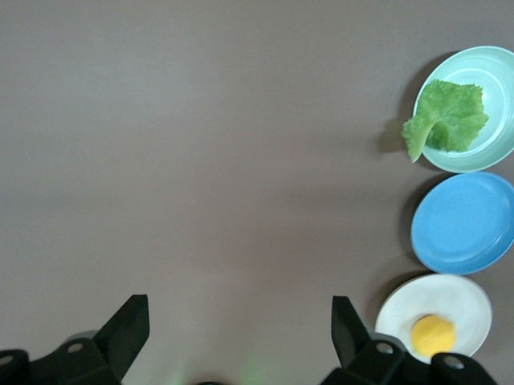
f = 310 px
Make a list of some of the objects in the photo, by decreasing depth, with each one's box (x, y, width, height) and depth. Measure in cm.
- white plate: [375, 274, 117, 89]; 61.8 cm
- yellow round object: [410, 314, 46, 44]; 60.8 cm
- blue plate: [411, 172, 103, 103]; 57.5 cm
- green lettuce leaf: [402, 80, 86, 83]; 50.5 cm
- mint green bowl: [414, 46, 100, 127]; 49.5 cm

